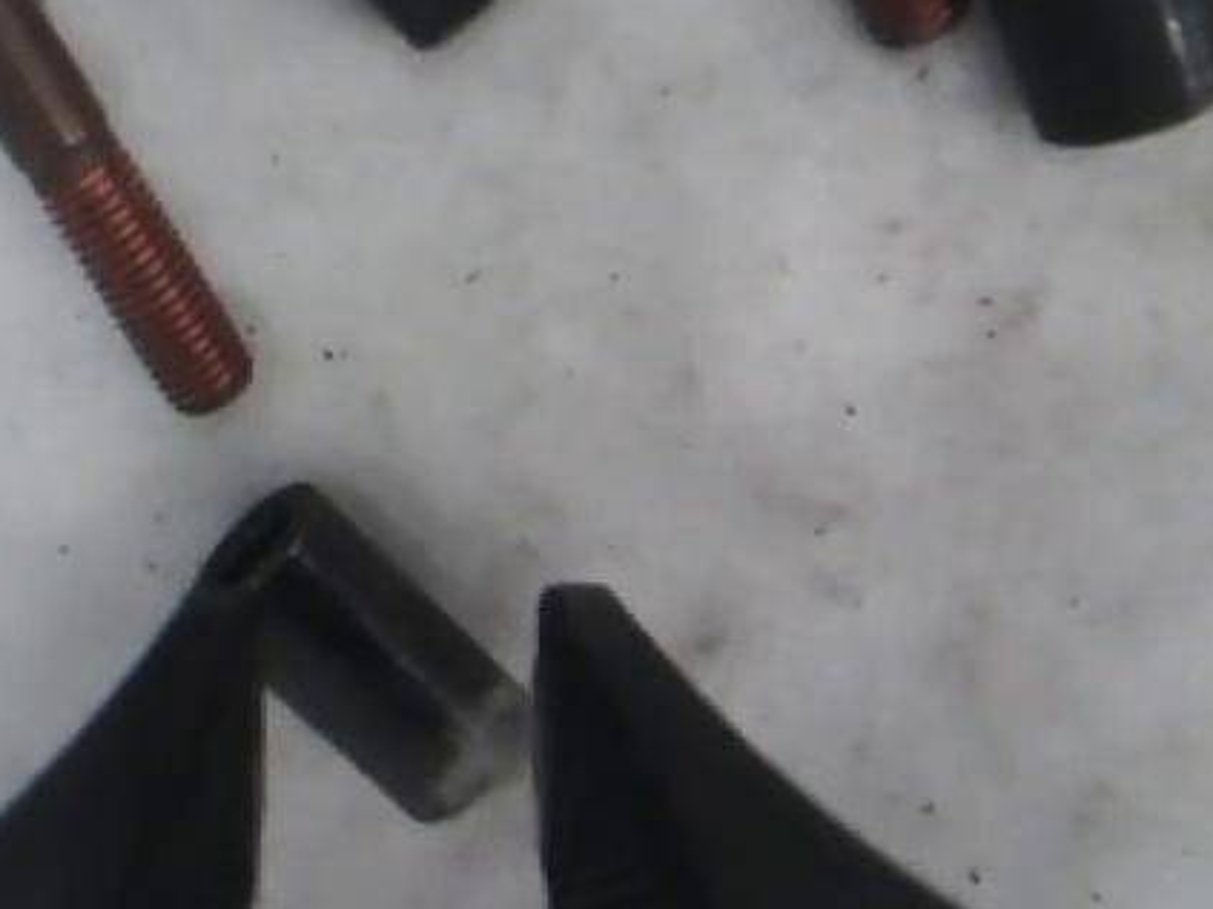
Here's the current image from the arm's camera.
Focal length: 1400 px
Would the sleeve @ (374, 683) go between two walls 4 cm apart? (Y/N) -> Y
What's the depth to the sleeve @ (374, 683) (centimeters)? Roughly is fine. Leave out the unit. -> 14
